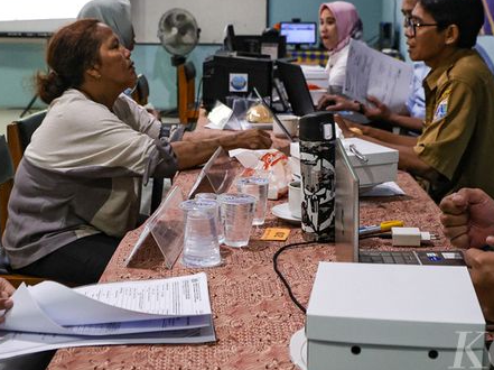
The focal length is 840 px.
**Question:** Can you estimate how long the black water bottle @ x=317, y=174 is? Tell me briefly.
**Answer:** around 8.1 in

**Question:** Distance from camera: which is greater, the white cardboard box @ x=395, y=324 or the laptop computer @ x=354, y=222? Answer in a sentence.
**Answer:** The laptop computer is further.

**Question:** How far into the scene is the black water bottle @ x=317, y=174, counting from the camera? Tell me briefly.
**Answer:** Looks like 54.5 in.

